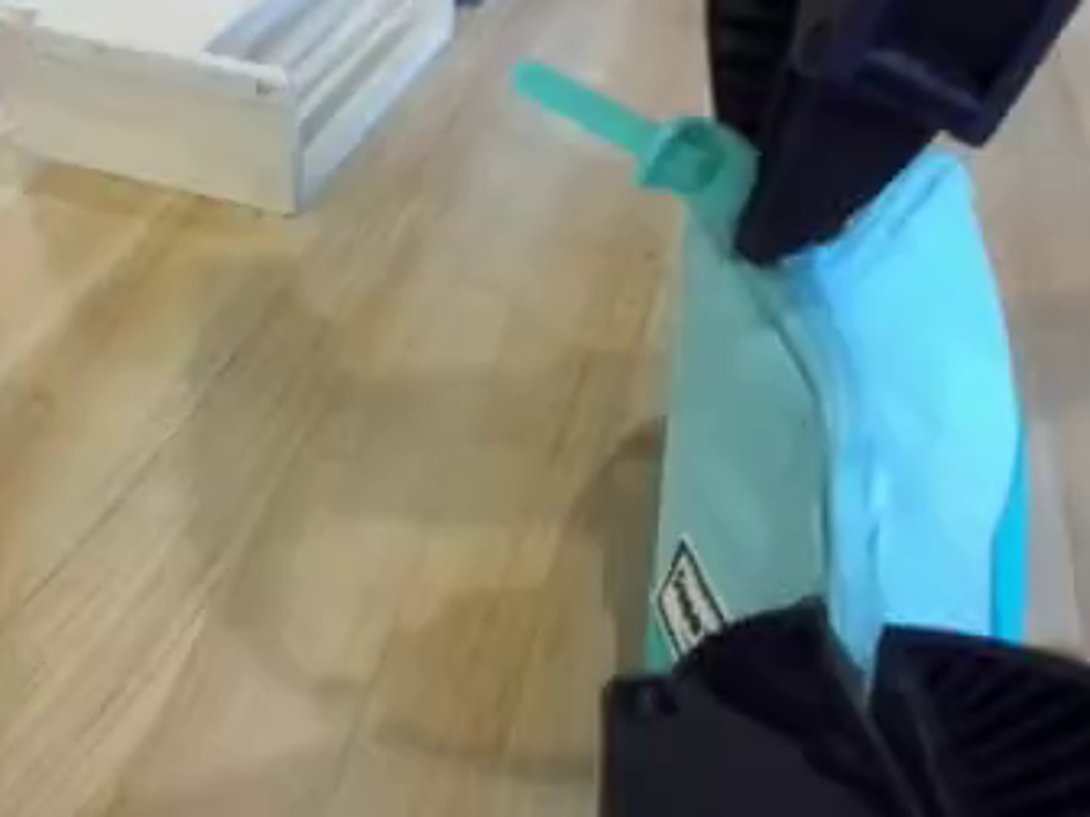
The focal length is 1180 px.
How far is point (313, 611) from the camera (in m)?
0.302
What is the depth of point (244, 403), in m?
0.356
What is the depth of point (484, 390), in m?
0.372
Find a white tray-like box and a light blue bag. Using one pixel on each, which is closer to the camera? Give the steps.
White tray-like box: pixel (209, 59), depth ~ 39.6 cm
Light blue bag: pixel (841, 497), depth ~ 21.0 cm
Comparison: 21.0 < 39.6
Closer to the camera: light blue bag
